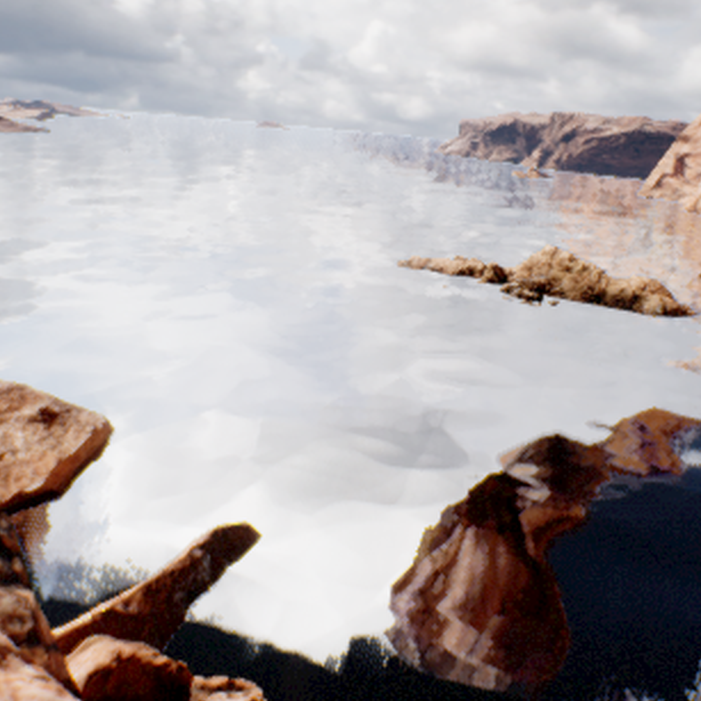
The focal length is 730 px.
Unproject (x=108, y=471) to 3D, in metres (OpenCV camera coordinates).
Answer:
(-5.76, 2.73, 18.85)

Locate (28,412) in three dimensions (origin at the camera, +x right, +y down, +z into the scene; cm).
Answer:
(-706, 119, 1720)

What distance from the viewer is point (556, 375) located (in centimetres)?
2764

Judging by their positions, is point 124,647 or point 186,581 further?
point 186,581

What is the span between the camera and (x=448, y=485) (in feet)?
62.7

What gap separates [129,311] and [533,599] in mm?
22249

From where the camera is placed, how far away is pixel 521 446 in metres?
21.5

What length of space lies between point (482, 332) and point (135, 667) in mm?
23932

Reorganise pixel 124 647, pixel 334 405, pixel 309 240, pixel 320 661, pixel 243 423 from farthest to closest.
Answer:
pixel 309 240 > pixel 334 405 > pixel 243 423 > pixel 320 661 > pixel 124 647

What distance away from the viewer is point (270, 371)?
26143mm

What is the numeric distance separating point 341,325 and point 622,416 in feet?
41.8

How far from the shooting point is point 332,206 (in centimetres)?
7189

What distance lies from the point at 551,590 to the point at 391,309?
21.2 meters

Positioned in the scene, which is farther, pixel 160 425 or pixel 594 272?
pixel 594 272

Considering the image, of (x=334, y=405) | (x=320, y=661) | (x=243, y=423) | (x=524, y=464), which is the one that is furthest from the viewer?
(x=334, y=405)

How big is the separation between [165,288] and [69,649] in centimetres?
2466

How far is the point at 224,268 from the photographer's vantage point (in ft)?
136

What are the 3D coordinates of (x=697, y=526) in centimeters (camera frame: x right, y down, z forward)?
(837, 409, 1786)

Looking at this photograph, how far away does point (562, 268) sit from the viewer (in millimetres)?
39949

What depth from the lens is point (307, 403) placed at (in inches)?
929

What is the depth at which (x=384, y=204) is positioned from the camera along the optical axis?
7715 cm

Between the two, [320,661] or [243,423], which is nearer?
[320,661]

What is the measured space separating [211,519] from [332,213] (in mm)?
52807
